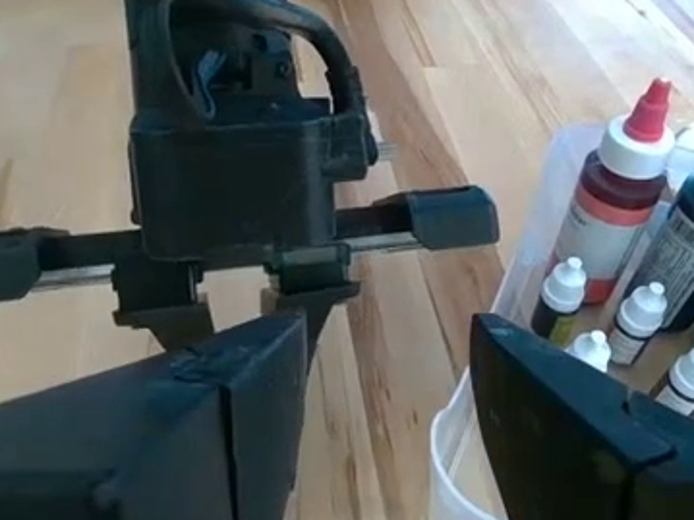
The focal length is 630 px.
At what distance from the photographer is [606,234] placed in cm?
26.9

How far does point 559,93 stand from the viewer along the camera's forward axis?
17.18 inches

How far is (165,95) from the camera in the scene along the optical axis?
0.140 meters

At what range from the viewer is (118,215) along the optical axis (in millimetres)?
355

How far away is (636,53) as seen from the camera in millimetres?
473

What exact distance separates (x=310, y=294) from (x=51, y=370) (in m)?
0.162

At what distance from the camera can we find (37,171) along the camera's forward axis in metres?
0.377

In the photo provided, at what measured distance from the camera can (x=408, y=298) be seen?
12.57 inches

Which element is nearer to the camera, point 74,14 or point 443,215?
point 443,215

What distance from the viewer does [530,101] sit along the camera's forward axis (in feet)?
1.414

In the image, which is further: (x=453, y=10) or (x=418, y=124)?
(x=453, y=10)

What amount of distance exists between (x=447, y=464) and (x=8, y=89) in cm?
38.4

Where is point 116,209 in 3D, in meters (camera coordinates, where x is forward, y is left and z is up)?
(0.357, 0.132, 0.029)

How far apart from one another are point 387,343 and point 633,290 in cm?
11.7

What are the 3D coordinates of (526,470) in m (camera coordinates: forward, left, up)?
(0.084, -0.024, -0.028)

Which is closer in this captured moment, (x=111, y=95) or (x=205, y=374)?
(x=205, y=374)

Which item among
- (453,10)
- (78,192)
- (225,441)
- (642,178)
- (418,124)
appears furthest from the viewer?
(453,10)

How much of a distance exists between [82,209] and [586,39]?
0.391 m

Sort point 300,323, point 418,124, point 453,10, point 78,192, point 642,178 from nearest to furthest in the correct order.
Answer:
point 300,323 → point 642,178 → point 78,192 → point 418,124 → point 453,10

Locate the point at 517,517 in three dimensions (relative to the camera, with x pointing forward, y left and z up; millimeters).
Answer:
(88, -23, -35)

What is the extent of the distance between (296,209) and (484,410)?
6.8 centimetres

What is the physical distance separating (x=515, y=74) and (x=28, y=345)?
0.361 m

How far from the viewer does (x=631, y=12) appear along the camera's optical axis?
1.681ft
